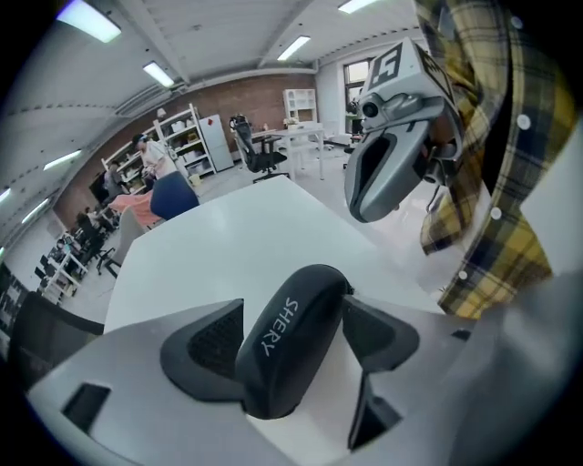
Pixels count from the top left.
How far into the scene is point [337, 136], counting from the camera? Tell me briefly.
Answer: It's 379.3 centimeters away.
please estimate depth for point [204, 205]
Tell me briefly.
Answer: Around 39.9 centimeters.
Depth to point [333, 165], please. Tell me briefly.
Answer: That's 271.7 centimeters.
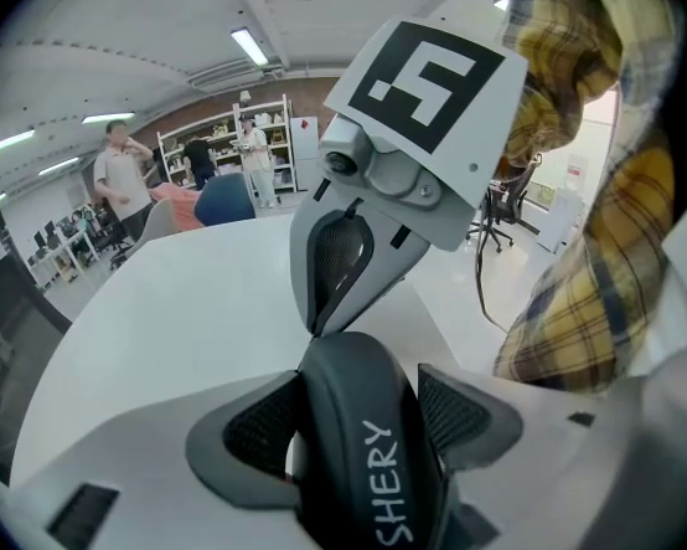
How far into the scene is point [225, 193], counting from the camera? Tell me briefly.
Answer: It's 102.8 centimeters away.
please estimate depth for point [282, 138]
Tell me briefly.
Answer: Around 342.5 centimeters.
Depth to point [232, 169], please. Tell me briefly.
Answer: That's 350.3 centimeters.
